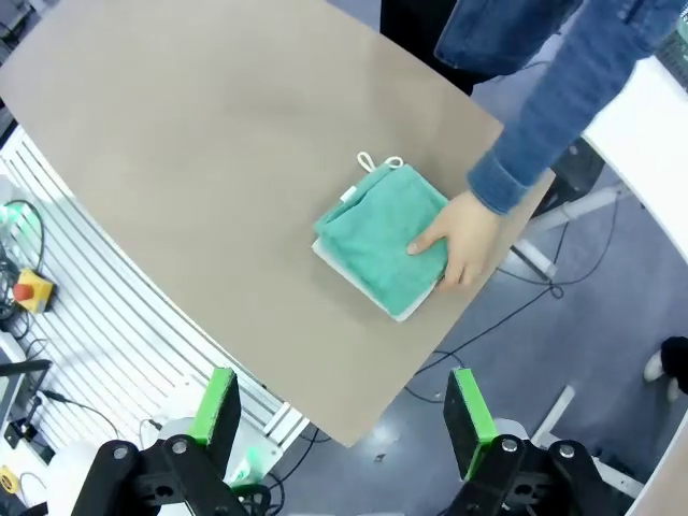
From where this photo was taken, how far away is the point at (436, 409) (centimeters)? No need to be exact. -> 145 centimeters
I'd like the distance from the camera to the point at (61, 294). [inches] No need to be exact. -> 27 inches
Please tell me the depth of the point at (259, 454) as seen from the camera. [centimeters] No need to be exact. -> 67 centimeters
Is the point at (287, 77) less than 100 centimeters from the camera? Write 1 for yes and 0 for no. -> 1
